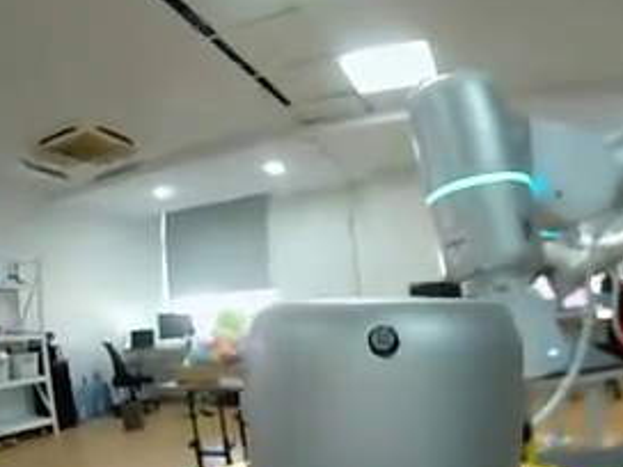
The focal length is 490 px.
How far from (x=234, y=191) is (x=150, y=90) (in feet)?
7.53

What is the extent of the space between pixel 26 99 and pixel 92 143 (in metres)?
0.98

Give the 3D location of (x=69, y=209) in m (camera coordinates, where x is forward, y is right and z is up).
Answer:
(5.130, -2.814, 0.305)

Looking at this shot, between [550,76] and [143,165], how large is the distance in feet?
12.47

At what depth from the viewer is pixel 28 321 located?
441.3 cm

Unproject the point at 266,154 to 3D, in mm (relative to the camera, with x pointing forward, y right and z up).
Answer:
(4566, -433, 747)

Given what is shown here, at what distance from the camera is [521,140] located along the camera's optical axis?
0.41m

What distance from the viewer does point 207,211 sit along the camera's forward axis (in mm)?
5633

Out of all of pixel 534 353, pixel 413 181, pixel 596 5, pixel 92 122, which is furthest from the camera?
pixel 413 181

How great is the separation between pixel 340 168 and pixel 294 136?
100.7 cm

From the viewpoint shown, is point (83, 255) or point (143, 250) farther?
point (143, 250)

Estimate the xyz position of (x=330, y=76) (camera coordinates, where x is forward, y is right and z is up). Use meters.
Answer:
(3.360, 0.114, 1.124)

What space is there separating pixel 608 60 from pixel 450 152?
3.52 meters

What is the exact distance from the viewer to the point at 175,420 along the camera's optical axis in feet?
15.33

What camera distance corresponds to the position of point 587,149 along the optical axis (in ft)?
1.35

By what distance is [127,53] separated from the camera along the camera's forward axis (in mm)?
2746

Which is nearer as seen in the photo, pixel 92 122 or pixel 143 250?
pixel 92 122

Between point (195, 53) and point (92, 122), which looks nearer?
point (195, 53)

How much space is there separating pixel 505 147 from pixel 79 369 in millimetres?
5469

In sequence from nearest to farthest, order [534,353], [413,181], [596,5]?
[534,353]
[596,5]
[413,181]

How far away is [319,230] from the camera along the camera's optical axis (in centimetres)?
527.2

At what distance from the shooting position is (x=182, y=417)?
4.80 meters

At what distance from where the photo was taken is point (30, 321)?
4427 millimetres
